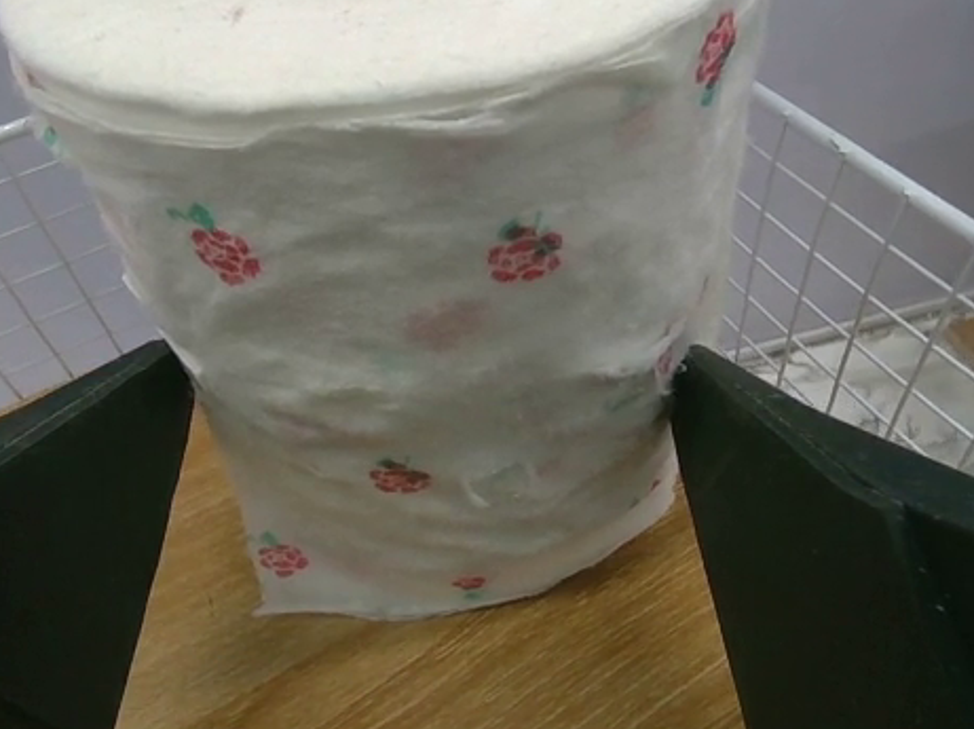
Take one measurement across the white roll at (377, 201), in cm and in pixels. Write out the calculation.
Real size ≈ 8.6 cm
Edge pixels: (149, 307), (761, 25)
Size in the image = √((761 - 149)² + (307 - 25)²) = 674 px
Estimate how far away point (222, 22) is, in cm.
8.9
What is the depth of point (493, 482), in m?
0.127
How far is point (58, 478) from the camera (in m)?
0.100
